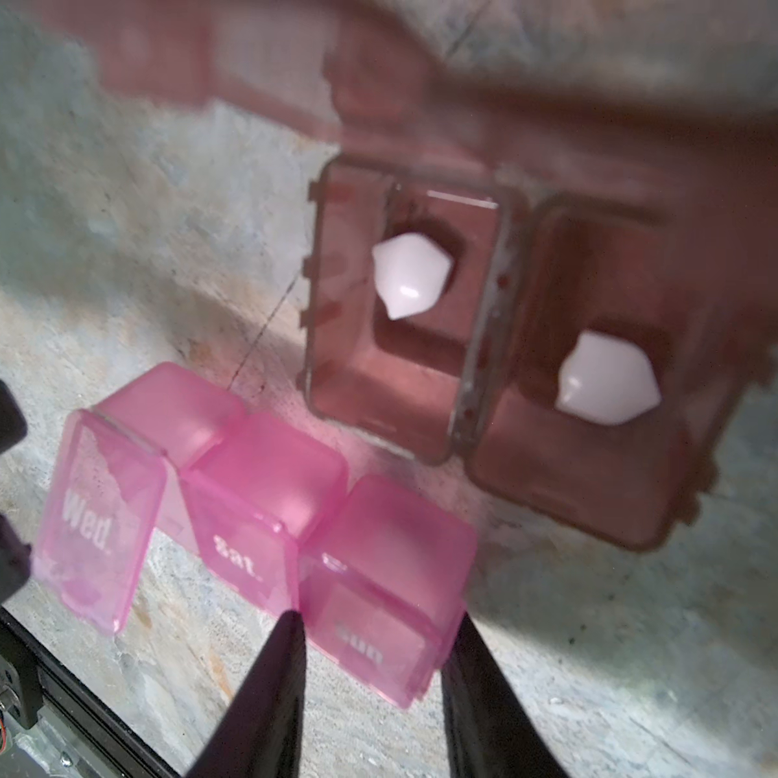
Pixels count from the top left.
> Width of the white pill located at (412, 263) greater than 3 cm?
No
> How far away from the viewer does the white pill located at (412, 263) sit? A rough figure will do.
Roughly 8 cm
